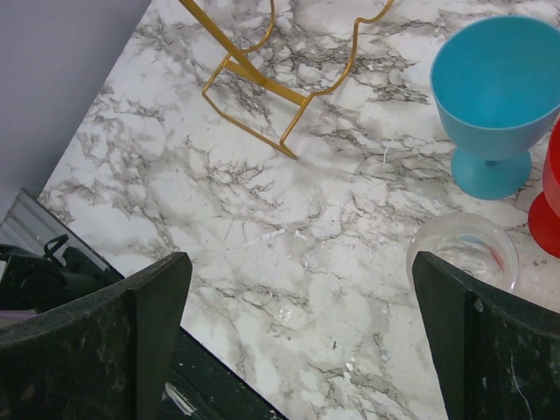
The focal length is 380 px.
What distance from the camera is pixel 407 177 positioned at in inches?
15.94

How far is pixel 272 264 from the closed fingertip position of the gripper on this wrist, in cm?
31.1

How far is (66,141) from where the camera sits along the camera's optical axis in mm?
741

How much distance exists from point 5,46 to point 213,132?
1.180ft

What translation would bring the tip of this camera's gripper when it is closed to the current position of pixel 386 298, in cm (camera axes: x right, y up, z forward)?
(10.1, -7.2, 23.5)

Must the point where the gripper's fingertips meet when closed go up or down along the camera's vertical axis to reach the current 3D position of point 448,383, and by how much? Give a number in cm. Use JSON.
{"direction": "down", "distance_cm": 3.2}

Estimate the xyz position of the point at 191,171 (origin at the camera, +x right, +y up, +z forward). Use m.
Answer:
(-0.124, 0.054, 0.552)

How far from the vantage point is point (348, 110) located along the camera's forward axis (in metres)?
0.459

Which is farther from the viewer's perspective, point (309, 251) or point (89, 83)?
point (89, 83)

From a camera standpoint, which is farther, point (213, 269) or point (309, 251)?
point (213, 269)

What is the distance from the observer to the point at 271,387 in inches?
16.48

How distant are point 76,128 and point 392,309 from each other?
0.667 m

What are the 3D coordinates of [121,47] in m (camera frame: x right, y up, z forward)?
(-0.296, 0.305, 0.741)

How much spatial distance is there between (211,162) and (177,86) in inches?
6.29

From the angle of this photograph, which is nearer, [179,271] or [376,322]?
[179,271]

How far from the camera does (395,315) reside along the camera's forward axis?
37.5 centimetres

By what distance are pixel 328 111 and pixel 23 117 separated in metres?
0.534

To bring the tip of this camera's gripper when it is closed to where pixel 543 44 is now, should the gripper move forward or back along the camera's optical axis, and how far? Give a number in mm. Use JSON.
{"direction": "forward", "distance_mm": 81}

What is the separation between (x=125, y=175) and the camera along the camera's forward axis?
2.011ft

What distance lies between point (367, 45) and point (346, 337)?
0.352 metres

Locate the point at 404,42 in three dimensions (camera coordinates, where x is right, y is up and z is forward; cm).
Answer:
(15.1, 20.3, 44.7)

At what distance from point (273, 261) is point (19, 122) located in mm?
525

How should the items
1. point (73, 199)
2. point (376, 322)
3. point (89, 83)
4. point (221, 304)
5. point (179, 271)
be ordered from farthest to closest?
point (89, 83) → point (73, 199) → point (221, 304) → point (376, 322) → point (179, 271)

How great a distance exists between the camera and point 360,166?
433mm

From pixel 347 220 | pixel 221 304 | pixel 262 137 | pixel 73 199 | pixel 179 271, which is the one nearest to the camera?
pixel 179 271

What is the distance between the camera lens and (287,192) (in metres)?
0.471

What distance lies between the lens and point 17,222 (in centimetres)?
70.8
